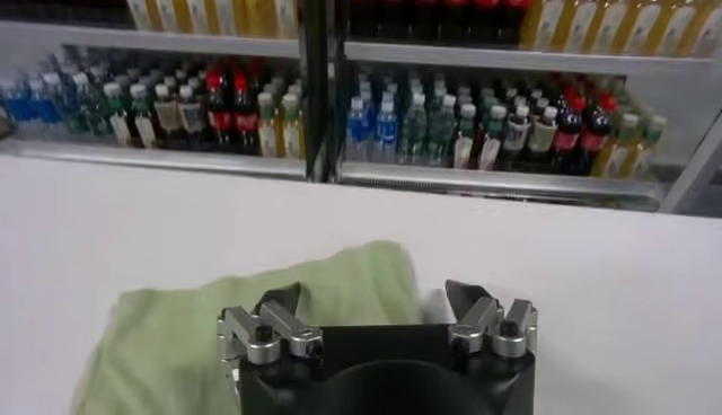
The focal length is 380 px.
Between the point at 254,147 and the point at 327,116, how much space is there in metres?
0.264

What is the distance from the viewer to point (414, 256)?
0.785 ft

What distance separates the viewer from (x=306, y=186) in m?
0.294

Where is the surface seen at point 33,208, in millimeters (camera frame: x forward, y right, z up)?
(261, -234, 3)

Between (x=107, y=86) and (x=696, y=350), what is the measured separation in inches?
50.30

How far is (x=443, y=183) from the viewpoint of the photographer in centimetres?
102.9

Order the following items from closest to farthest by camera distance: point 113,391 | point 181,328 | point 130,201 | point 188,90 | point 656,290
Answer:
point 113,391, point 181,328, point 656,290, point 130,201, point 188,90

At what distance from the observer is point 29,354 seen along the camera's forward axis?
6.97 inches

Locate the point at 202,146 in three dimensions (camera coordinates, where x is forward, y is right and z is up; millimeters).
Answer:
(1086, -474, 193)

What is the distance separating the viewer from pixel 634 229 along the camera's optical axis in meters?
0.269

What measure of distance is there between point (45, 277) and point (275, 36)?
849mm

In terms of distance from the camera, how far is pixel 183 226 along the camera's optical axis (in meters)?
0.253

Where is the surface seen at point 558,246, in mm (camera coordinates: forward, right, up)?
(252, 131, -23)

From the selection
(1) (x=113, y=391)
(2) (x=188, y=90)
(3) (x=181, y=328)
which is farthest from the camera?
(2) (x=188, y=90)

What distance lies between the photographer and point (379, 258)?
232 mm

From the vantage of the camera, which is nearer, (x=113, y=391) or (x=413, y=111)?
(x=113, y=391)

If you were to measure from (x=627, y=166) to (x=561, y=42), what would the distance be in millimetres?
401

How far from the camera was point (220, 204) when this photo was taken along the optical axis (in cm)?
27.2

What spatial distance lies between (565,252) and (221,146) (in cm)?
102.8

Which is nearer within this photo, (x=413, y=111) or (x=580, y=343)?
(x=580, y=343)

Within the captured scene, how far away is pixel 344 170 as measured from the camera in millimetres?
1039

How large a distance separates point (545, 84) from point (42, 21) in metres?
1.354

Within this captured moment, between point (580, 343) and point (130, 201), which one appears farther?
point (130, 201)
